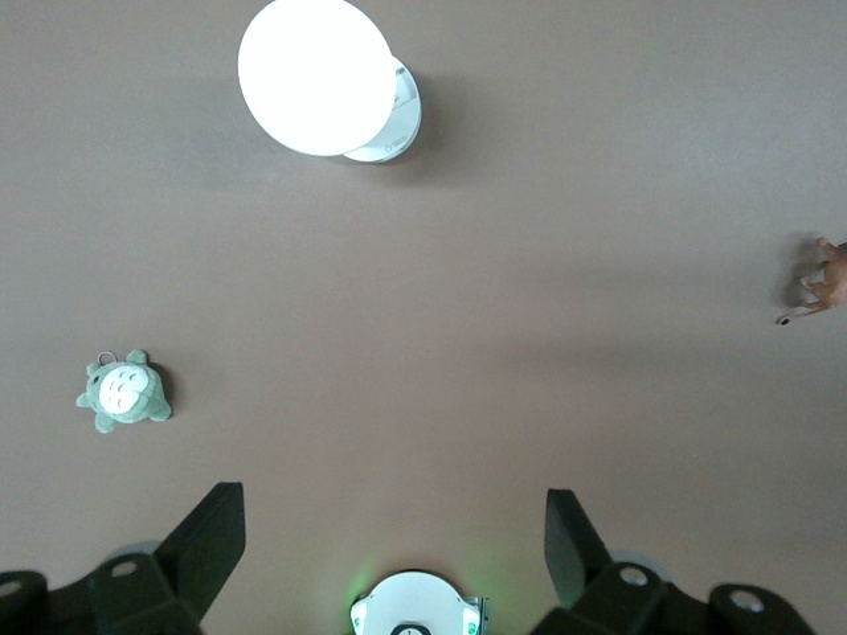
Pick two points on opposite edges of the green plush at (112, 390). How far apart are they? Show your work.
True size ≈ 11.6 cm
Opposite edges: (77, 399), (161, 380)
Apparent size = √((161 - 77)² + (399 - 380)²) = 86 px
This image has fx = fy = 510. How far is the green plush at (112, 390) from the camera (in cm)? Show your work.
Distance from the camera = focal length × true size / apparent size = 510 × 11.6 / 86 = 68.8 cm
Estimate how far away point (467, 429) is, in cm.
68.7
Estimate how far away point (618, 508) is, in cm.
70.8
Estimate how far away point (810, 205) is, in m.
0.60
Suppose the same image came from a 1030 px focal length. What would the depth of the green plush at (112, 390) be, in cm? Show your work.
Distance from the camera = focal length × true size / apparent size = 1030 × 11.6 / 86 = 138.9 cm
